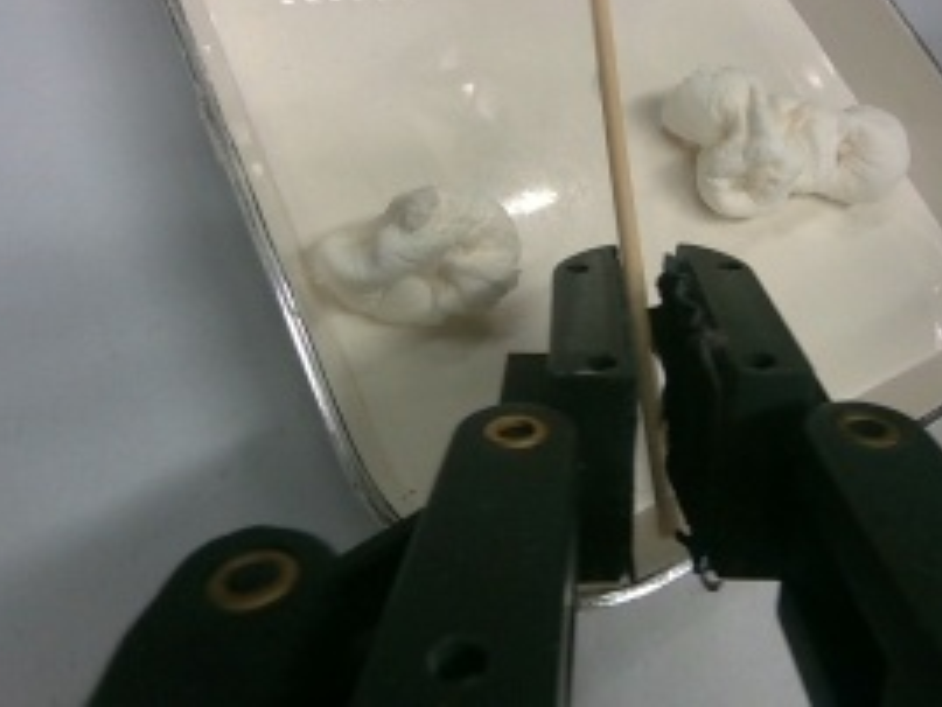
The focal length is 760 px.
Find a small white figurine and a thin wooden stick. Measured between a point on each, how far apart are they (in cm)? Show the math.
Small white figurine: at (418, 264), depth: about 10.2 cm
Thin wooden stick: at (618, 155), depth: about 14.2 cm
Offset in the image plane: about 3.6 cm
Depth offset = 14.2 - 10.2 = 4.0 cm
Total distance = sqrt(offset in the image plane^2 + depth offset^2) = sqrt(3.6^2 + 4.0^2) = 5.4 cm
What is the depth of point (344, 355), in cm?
10.8
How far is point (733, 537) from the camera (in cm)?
7.6
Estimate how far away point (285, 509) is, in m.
0.099
